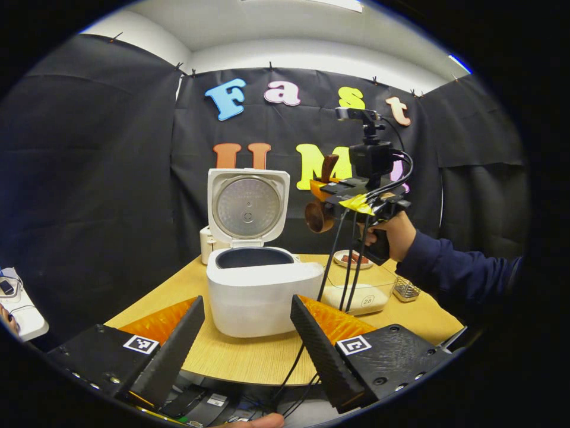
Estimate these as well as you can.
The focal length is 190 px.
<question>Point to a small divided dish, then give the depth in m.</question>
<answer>I can't answer that: there isn't a small divided dish in the photo.</answer>
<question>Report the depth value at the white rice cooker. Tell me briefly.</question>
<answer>0.266 metres from the camera.</answer>
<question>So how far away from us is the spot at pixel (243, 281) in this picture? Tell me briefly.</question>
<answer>Somewhere near 0.266 metres.</answer>
